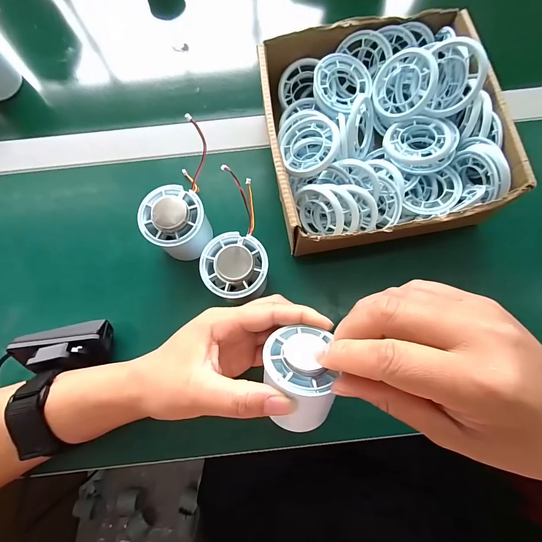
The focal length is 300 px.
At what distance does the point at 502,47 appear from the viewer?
73.2 centimetres

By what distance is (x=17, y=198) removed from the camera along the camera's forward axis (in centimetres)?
33.0

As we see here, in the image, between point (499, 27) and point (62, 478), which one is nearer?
point (499, 27)

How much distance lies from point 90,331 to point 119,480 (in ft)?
2.954

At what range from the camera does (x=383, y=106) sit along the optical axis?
301 millimetres

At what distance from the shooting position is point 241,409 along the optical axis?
17.6cm

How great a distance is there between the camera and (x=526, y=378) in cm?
12.1

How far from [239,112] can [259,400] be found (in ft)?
1.030

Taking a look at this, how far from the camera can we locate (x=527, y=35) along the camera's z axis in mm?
683

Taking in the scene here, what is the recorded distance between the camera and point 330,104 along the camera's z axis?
291mm

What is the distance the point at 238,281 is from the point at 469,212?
0.190 metres

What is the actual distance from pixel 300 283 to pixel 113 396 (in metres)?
0.181

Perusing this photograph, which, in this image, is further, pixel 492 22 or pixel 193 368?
pixel 492 22

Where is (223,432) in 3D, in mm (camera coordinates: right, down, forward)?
(-46, 156, 288)

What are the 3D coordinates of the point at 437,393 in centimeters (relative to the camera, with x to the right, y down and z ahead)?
(7.1, 5.3, 12.8)

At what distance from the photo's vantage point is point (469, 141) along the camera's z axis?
27.6 centimetres

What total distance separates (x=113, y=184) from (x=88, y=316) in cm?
14.0

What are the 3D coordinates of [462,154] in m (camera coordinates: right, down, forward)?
(0.170, -0.102, 0.272)

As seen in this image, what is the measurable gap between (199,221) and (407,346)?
0.625 ft

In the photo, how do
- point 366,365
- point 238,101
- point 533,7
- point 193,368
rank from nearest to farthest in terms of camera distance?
1. point 366,365
2. point 193,368
3. point 238,101
4. point 533,7

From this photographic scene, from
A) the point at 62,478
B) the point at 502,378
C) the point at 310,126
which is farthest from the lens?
the point at 62,478

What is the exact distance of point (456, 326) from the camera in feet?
0.450

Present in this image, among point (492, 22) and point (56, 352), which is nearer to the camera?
point (56, 352)
